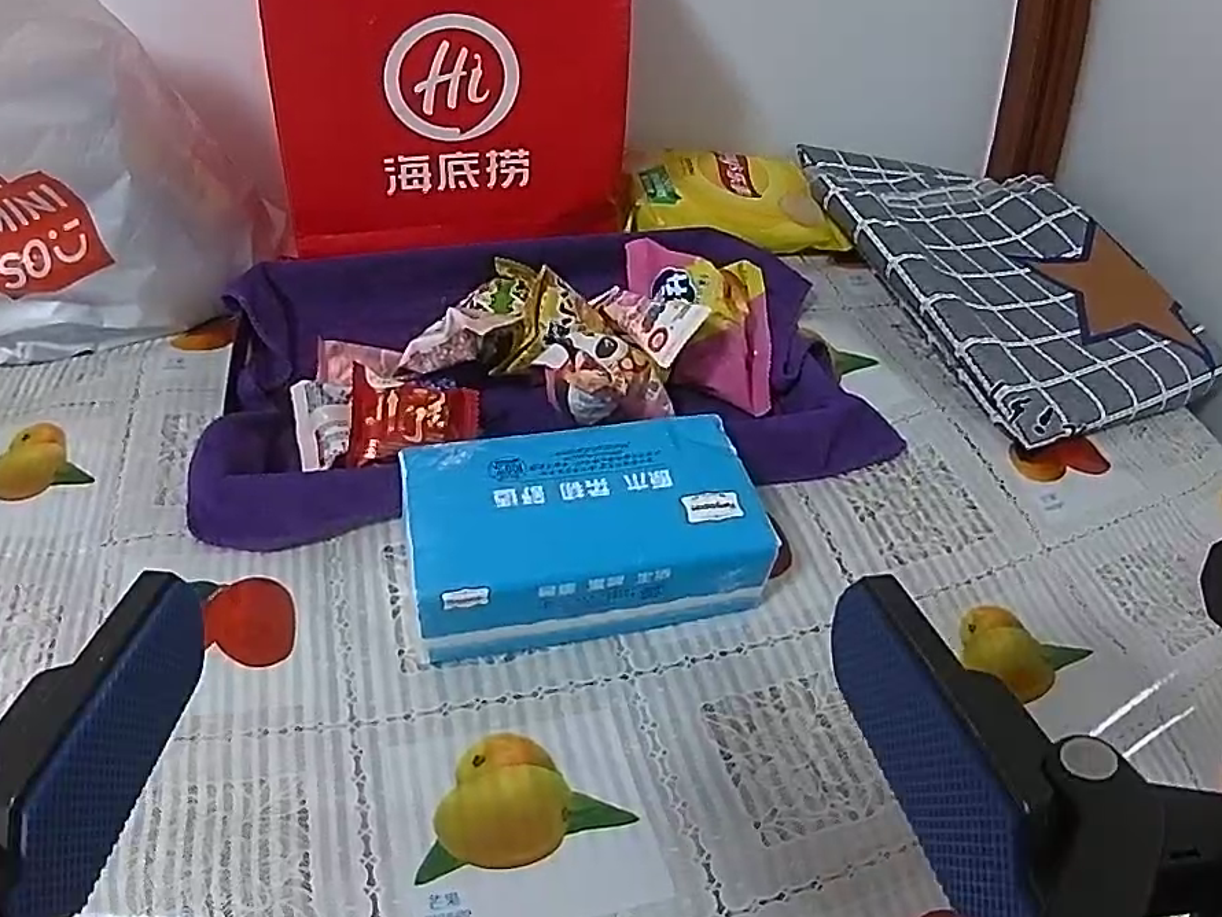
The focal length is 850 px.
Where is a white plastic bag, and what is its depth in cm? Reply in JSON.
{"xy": [25, 168], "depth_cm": 42.6}
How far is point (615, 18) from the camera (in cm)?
49.5
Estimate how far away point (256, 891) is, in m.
0.261
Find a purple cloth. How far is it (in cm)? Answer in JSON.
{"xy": [254, 497], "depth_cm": 39.3}
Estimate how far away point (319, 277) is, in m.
0.557
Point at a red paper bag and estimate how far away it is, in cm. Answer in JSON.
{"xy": [445, 26], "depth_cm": 48.5}
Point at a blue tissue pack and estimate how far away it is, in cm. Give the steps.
Location: (544, 540)
Endpoints: (409, 557), (761, 507)
Size in the image = √((761 − 409)² + (557 − 507)²) = 356 px
Physical size ≈ 15.2 cm
Depth = focal length × physical size ÷ size in the image = 850 × 15.2 ÷ 356 = 36.3 cm
